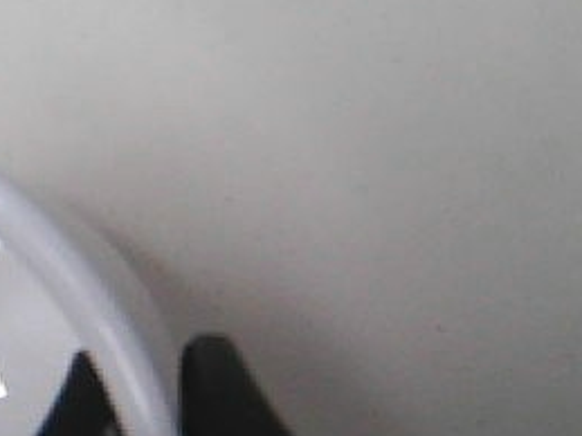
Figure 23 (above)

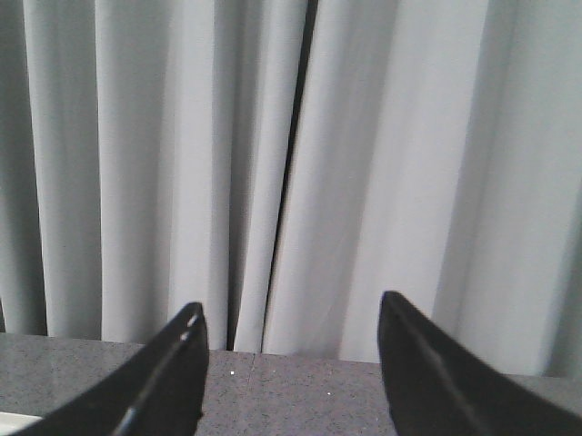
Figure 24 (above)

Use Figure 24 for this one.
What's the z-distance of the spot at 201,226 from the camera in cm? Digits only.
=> 61.7
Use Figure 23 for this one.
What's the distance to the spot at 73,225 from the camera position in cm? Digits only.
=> 20.8
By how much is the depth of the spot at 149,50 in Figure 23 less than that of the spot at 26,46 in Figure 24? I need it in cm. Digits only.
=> 36.2
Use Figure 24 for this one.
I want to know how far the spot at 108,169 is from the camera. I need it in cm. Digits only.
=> 60.5
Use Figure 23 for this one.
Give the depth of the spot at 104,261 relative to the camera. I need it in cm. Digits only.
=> 20.8
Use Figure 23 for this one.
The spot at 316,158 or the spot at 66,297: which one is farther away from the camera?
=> spot at 316,158
